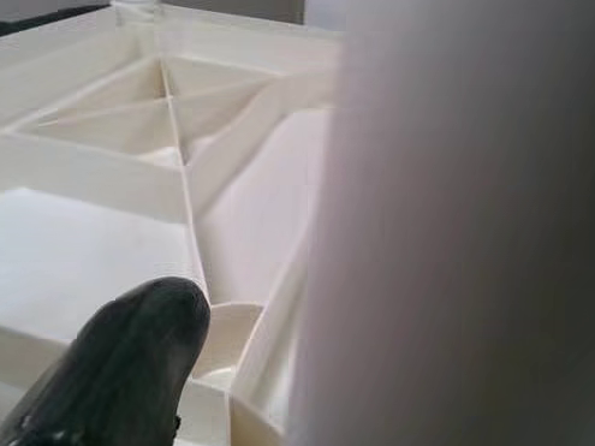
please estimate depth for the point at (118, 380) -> 6.5 cm
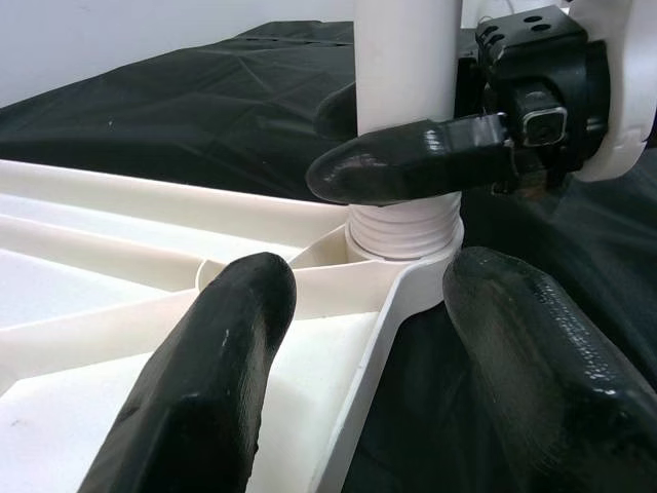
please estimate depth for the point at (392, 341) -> 17.1 cm
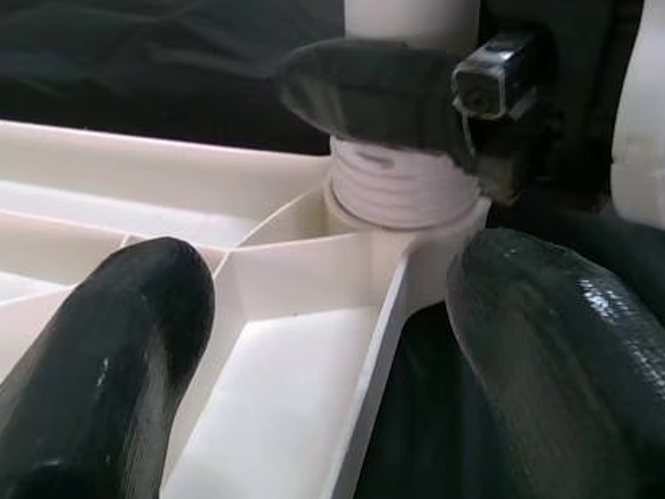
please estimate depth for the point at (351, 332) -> 20.5 cm
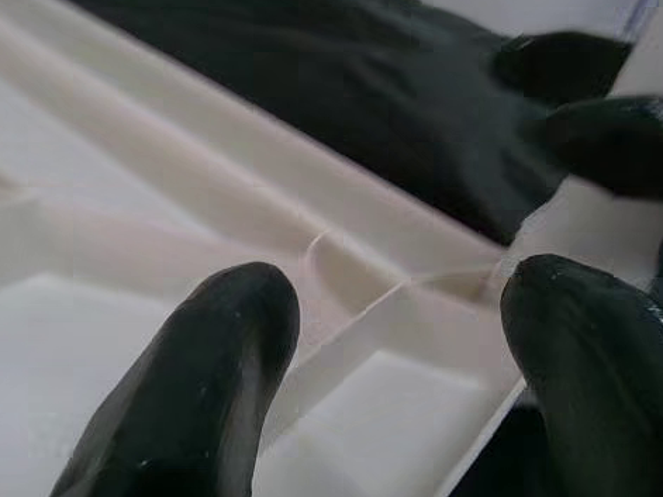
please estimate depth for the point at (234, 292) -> 8.0 cm
